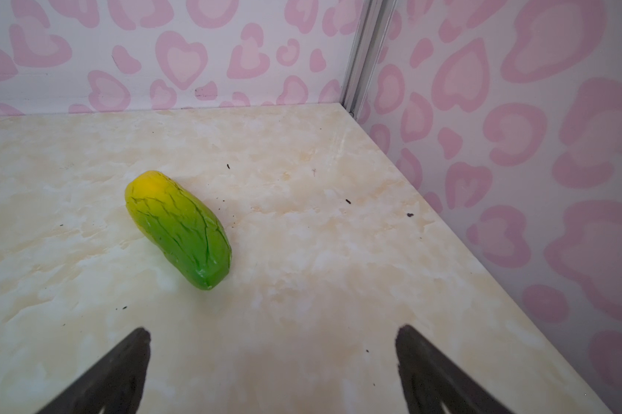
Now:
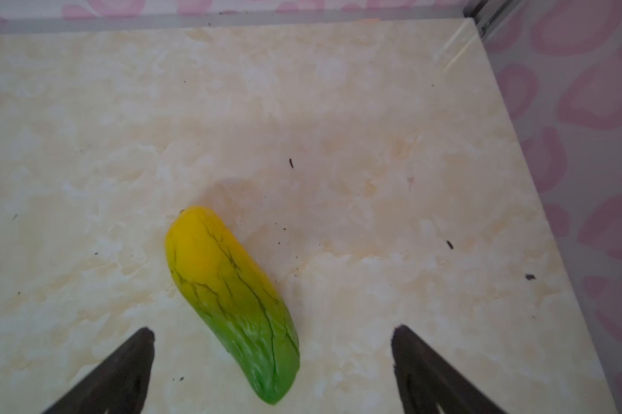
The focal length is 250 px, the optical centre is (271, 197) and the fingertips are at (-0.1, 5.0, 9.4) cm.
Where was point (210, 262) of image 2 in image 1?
[160, 185]
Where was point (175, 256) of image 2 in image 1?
[133, 189]
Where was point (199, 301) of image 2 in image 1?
[149, 209]
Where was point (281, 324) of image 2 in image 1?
[213, 220]
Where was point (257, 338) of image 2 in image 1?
[193, 227]
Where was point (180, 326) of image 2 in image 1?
[128, 268]
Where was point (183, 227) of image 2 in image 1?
[142, 176]
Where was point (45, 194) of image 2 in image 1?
[26, 192]
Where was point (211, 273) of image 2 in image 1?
[160, 191]
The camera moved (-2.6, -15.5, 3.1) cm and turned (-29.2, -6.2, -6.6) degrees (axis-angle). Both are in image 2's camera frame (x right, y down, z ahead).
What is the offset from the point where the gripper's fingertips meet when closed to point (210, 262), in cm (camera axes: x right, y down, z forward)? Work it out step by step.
In image 1: (160, 185)
Lens distortion: small
With the camera's turn undone = (160, 185) rotated by (29.2, 6.2, 6.6) degrees = (185, 31)
Shift in y = 31 - 262 = -231 px
Pixels from centre = 31 - 197 = -166 px
Depth = (focal length × move down - pixels from centre × move ahead) / shift = (250 × (-15.5) - (-166) × 3.1) / (-231) = (-3875 - (-514.6)) / (-231) = -3360.4 / (-231) = 14.5 cm
Right of the camera ≈ -3.5 cm
Down from the camera ≈ 3.5 cm
From the fingertips = (right, down, depth) - fingertips = (-3.5, 3.5, 14.5) - (-0.1, 5.0, 9.4) = (-3.4, -1.5, 5.1) cm
Between the fingers? no
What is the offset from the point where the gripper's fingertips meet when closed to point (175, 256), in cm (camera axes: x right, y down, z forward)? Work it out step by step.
In image 1: (133, 189)
Lens distortion: small
With the camera's turn undone = (133, 189) rotated by (29.2, 6.2, 6.6) degrees = (156, 34)
Shift in y = 34 - 256 = -222 px
Pixels from centre = 34 - 197 = -163 px
Depth = (focal length × move down - pixels from centre × move ahead) / shift = (250 × (-15.5) - (-163) × 3.1) / (-222) = (-3875 - (-505.3)) / (-222) = -3369.7 / (-222) = 15.2 cm
Right of the camera ≈ -5.9 cm
Down from the camera ≈ 3.3 cm
From the fingertips = (right, down, depth) - fingertips = (-5.9, 3.3, 15.2) - (-0.1, 5.0, 9.4) = (-5.8, -1.7, 5.8) cm
Between the fingers? no
